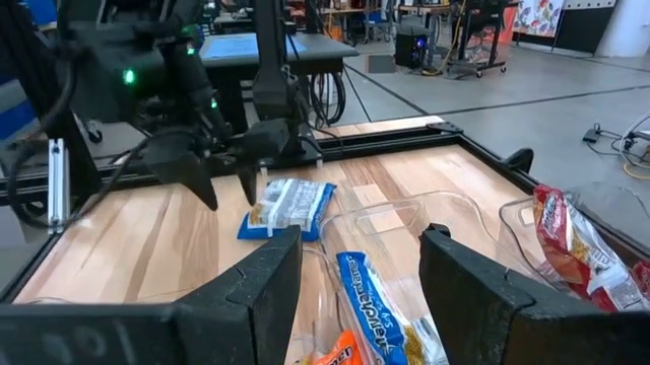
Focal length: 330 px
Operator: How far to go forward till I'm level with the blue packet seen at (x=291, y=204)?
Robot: approx. 34.1 cm
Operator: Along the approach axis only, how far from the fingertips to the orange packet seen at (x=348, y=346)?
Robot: approx. 6.5 cm
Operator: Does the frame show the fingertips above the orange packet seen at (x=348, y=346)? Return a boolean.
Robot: true
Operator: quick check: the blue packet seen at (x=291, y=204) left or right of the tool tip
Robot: left
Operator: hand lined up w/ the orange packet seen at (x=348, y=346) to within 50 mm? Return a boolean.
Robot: false
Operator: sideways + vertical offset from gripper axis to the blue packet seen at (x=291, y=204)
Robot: left 6.8 cm / down 13.8 cm
